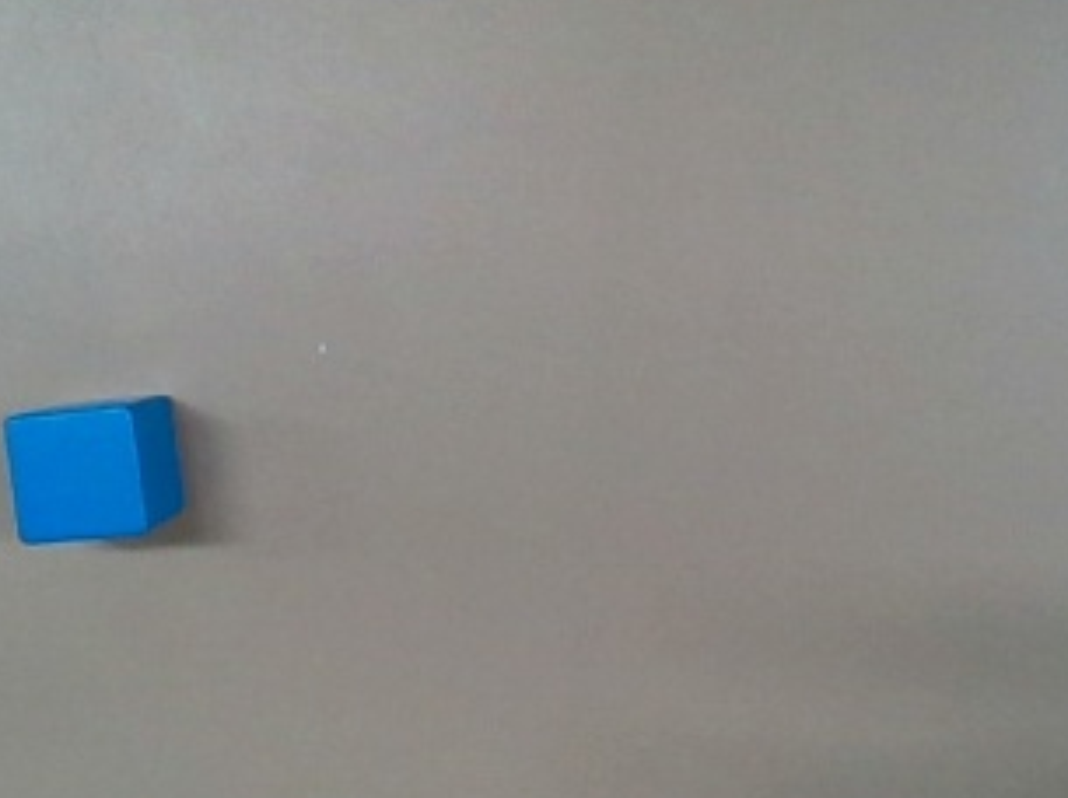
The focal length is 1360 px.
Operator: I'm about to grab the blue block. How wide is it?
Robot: about 66 millimeters
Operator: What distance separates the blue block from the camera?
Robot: about 500 millimeters
